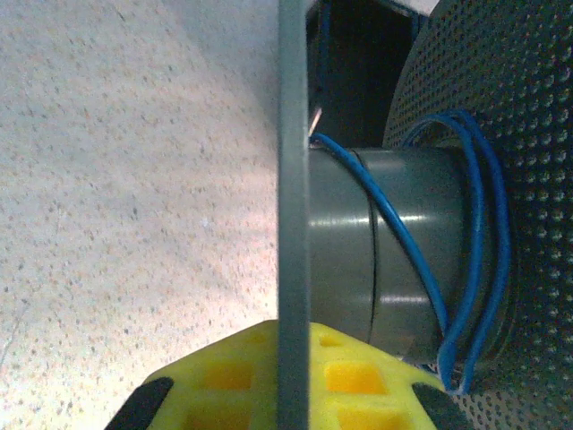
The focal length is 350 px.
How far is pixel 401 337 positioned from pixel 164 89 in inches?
12.10

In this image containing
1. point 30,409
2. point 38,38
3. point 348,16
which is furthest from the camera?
point 348,16

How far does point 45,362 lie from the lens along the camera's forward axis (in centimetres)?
27.5

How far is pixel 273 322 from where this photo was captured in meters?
0.089

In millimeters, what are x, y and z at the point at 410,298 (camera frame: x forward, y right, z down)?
(123, 44, 30)

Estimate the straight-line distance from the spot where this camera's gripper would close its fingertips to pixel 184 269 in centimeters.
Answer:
25.3

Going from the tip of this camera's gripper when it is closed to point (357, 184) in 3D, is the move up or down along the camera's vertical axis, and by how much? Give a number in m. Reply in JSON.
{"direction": "up", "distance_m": 0.045}

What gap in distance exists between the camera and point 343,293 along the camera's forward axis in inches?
4.78

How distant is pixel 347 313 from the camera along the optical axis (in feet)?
0.402

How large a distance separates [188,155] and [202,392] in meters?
0.300

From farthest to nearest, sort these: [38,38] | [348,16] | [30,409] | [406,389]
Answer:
[348,16] > [38,38] > [30,409] > [406,389]

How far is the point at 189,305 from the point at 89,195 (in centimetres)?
13.2

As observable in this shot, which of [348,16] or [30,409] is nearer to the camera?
[30,409]

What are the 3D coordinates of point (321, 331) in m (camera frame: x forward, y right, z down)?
(0.084, 0.009, 0.028)

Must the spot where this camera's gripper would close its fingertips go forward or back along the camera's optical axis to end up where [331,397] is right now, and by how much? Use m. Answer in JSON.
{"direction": "back", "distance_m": 0.033}

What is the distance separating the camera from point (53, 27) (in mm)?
296

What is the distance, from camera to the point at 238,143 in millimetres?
359

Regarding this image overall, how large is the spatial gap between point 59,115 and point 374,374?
12.95 inches

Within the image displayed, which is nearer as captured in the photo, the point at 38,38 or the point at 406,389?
the point at 406,389

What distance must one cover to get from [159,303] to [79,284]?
6.8 centimetres

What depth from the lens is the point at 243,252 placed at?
0.352 metres

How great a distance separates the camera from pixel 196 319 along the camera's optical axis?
1.074 ft

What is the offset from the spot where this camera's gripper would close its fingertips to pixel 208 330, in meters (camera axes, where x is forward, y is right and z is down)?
(0.238, -0.076, 0.076)

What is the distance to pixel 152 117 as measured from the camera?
1.066ft

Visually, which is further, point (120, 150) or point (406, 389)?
point (120, 150)

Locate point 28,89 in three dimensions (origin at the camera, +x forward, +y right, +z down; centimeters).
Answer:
(28.5, -21.4, -10.4)

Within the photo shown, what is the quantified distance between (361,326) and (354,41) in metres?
0.390
